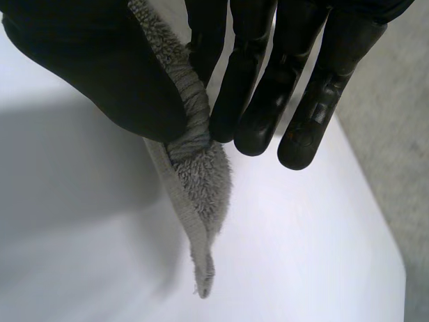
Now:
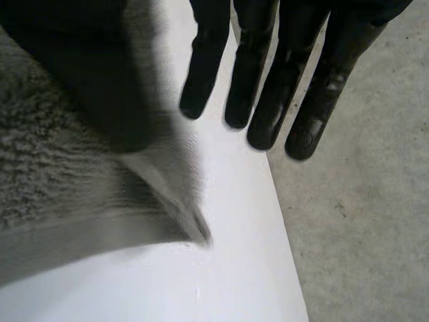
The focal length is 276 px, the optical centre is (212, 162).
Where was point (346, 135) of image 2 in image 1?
[411, 80]
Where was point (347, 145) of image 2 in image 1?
[414, 89]
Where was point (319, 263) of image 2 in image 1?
[402, 201]
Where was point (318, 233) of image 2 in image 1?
[397, 174]
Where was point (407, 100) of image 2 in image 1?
out of view
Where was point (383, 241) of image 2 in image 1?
out of view
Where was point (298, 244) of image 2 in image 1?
[378, 188]
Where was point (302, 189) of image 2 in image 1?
[374, 138]
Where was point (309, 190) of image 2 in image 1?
[381, 138]
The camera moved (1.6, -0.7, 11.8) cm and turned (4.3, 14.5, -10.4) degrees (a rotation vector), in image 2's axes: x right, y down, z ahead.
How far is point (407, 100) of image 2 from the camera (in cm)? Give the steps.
Match in image 1: out of view, so can't triangulate
Depth ≈ 44.4 cm
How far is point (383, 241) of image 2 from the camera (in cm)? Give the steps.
Match in image 1: out of view, so can't triangulate
Depth ≈ 47.6 cm
